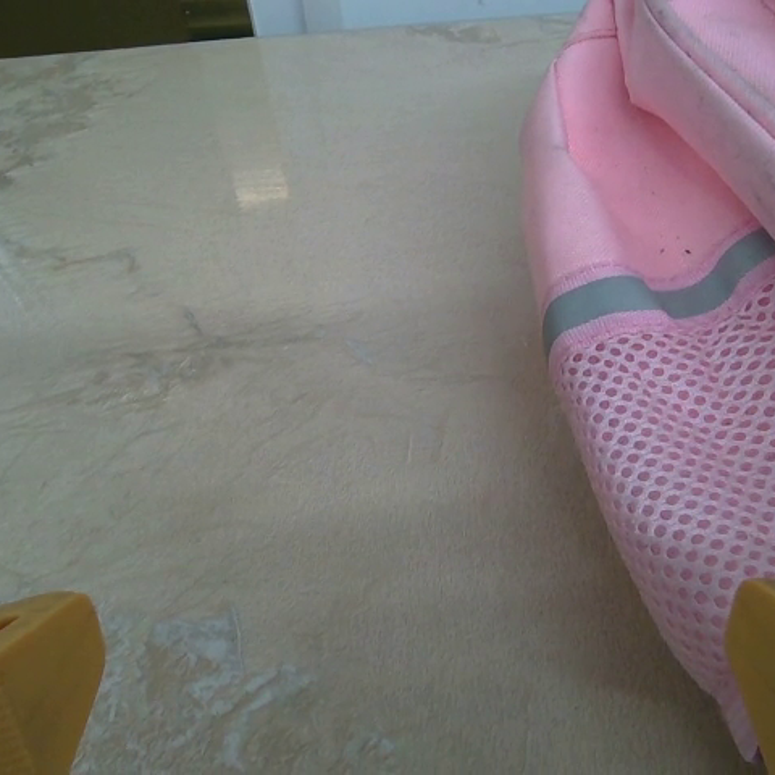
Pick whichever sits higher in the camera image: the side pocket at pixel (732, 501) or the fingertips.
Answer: The side pocket at pixel (732, 501) is higher in the camera image.
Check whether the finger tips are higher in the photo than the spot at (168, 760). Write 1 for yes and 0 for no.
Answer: 1.
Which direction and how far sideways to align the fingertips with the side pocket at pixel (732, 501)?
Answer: Estimate: 6.3 centimetres to the right.
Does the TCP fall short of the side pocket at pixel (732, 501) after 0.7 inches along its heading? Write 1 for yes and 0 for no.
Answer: 1
